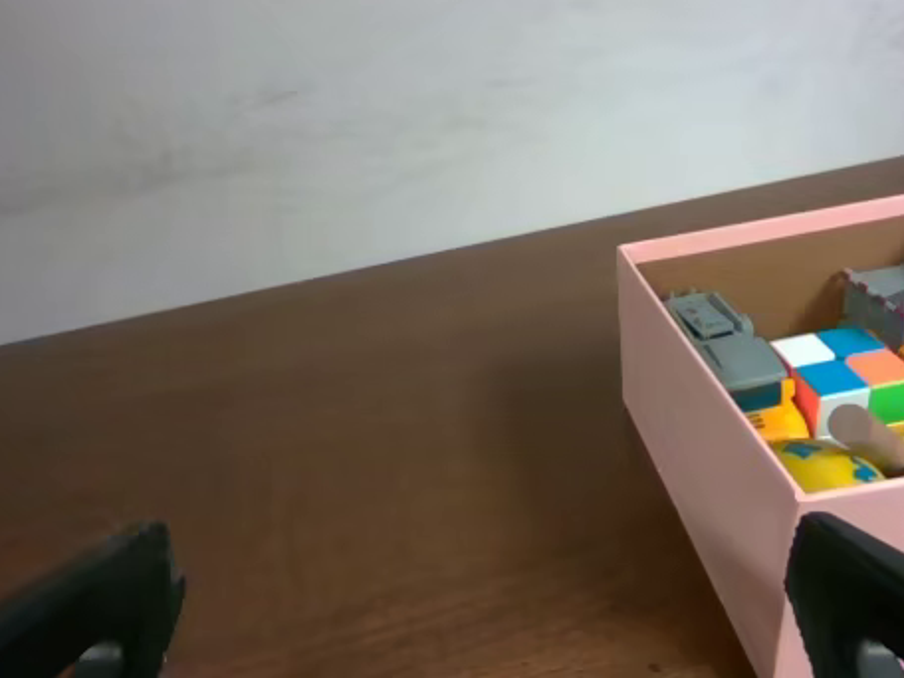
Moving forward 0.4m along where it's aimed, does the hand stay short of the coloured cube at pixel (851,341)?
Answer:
nope
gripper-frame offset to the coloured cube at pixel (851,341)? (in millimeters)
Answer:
185mm right; 80mm down; 218mm forward
